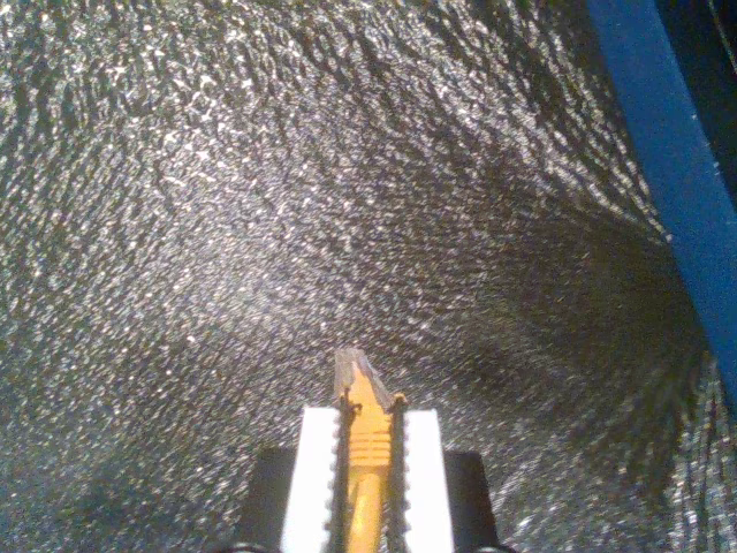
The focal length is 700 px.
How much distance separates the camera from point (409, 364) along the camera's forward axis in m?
0.34

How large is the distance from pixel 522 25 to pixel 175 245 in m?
0.23

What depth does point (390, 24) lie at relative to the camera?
0.38 meters

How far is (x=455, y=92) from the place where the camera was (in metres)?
0.38

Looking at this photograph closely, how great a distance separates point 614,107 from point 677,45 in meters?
0.09

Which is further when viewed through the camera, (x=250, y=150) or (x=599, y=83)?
(x=599, y=83)

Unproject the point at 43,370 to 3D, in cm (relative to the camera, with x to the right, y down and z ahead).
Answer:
(-14.8, 4.3, 31.4)

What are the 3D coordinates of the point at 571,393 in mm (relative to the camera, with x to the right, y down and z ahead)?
(98, 60, 353)

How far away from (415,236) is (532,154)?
0.08 metres

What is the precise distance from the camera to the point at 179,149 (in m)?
0.35

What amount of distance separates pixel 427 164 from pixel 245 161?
3.72 inches

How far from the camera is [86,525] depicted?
0.988ft

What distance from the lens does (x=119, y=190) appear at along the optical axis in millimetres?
340

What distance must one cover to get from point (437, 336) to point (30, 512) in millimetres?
196

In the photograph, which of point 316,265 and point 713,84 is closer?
point 316,265

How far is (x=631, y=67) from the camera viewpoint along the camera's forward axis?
1.460ft

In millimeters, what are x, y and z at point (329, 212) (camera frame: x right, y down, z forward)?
(-24, -31, 356)

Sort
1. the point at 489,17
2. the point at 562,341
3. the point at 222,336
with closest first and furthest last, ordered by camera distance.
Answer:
the point at 222,336 < the point at 562,341 < the point at 489,17

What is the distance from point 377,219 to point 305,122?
0.206 feet

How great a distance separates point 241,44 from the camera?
0.37 meters

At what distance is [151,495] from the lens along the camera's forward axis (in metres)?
0.31

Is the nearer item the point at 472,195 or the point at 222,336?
the point at 222,336

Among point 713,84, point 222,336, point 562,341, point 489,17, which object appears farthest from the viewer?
point 713,84
